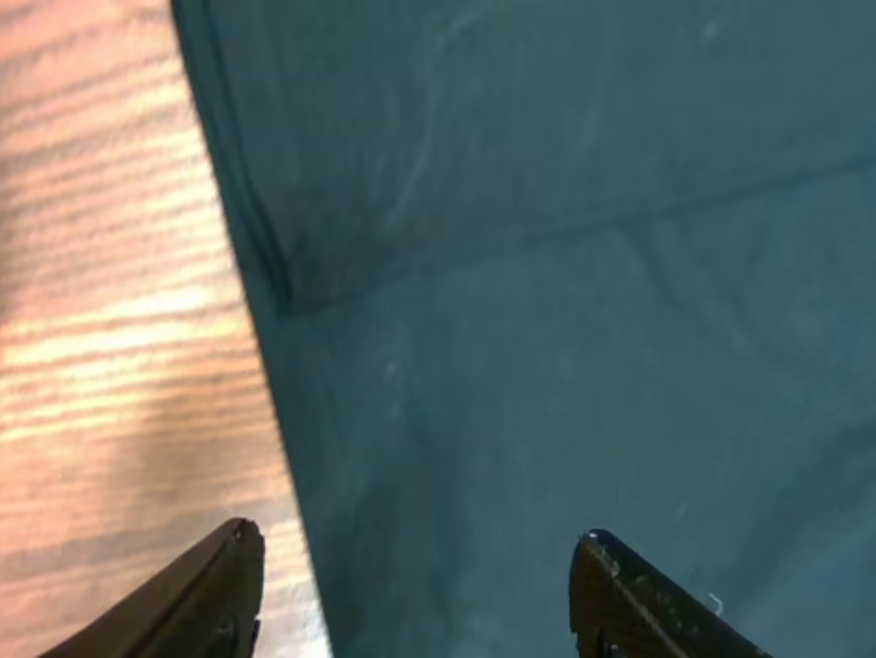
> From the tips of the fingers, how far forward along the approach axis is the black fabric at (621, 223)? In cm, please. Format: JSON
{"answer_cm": 15.3}
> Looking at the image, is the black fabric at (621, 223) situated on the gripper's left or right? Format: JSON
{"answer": "right"}
